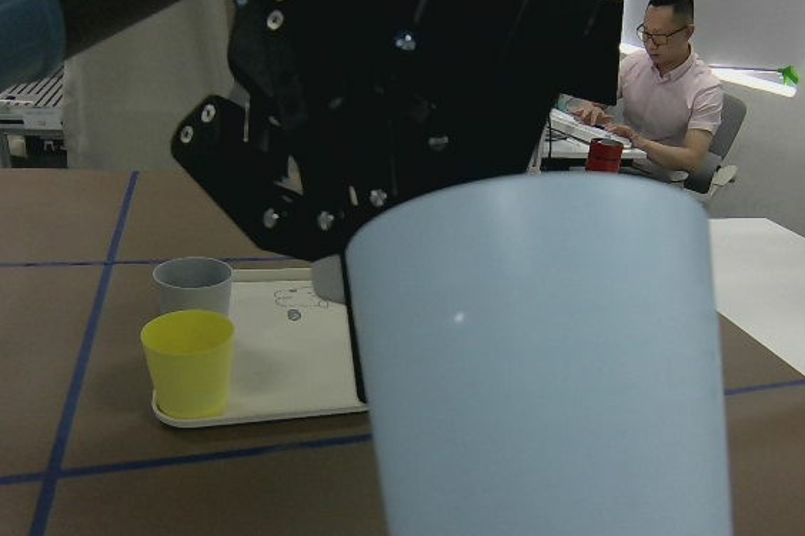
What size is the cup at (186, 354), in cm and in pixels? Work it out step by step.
Actual size: about 9.9 cm
Edge pixels: (186, 310), (186, 418)
Size in pixels = 418 - 310 = 108 px
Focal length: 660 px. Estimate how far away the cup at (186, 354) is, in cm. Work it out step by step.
Depth = focal length * actual size / size in pixels = 660 * 9.9 / 108 = 60.5 cm
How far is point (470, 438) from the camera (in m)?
0.121
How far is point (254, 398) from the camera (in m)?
0.643
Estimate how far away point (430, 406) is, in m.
0.127
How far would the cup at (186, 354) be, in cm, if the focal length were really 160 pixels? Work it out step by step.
Depth = focal length * actual size / size in pixels = 160 * 9.9 / 108 = 14.7 cm
